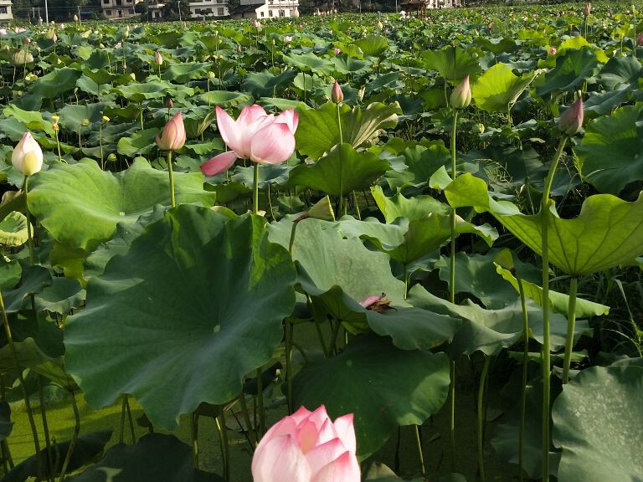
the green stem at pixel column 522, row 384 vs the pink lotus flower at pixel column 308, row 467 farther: green stem
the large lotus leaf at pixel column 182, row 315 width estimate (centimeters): 42.8
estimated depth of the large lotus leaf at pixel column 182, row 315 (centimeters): 163.8
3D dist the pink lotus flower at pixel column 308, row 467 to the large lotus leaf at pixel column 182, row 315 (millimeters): 650
